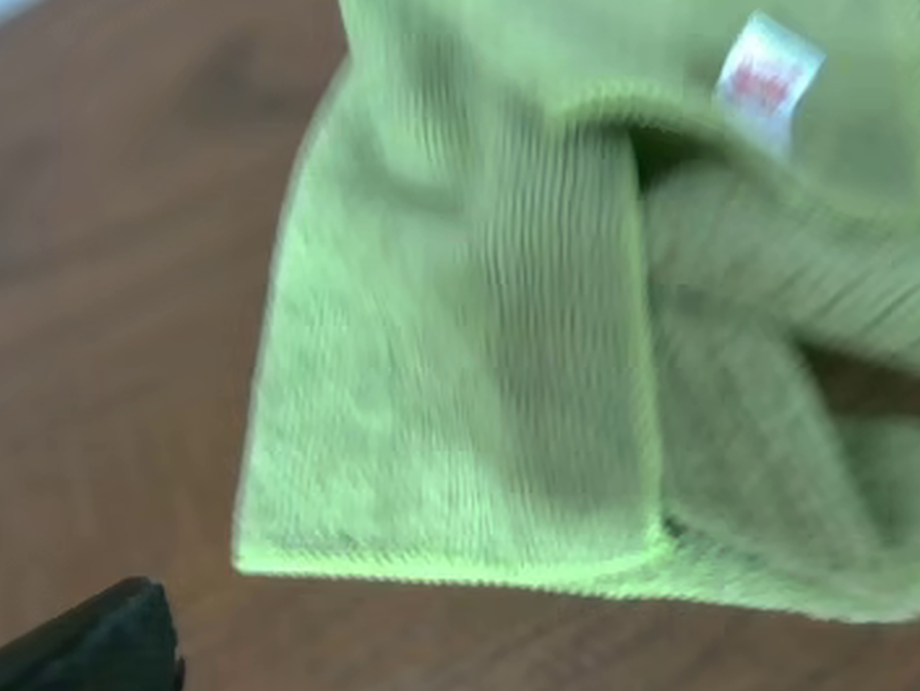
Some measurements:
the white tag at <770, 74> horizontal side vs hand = Right
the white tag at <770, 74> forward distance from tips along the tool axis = 5 inches
